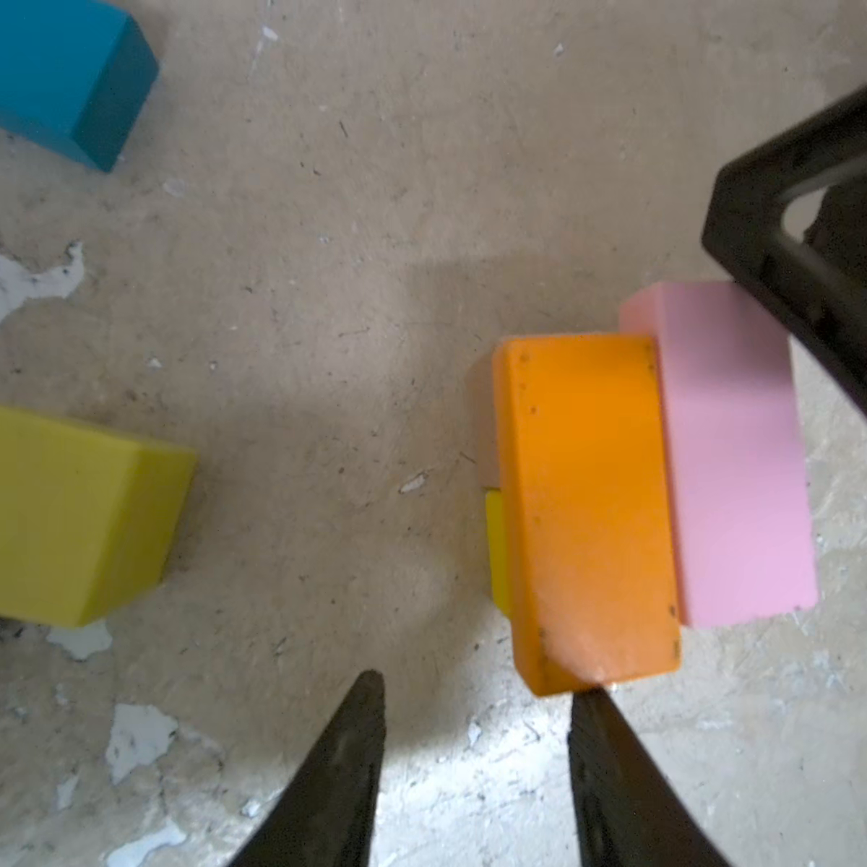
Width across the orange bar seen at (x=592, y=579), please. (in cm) Maybe 3.0 cm.
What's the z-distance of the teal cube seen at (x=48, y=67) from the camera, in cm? 9.8 cm, roughly.
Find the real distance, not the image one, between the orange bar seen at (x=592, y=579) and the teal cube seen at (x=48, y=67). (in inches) Looks like 5.6 in.
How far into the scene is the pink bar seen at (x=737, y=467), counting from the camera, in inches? It's 3.6 in away.
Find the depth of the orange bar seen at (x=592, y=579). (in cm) The orange bar seen at (x=592, y=579) sits about 8.5 cm away.
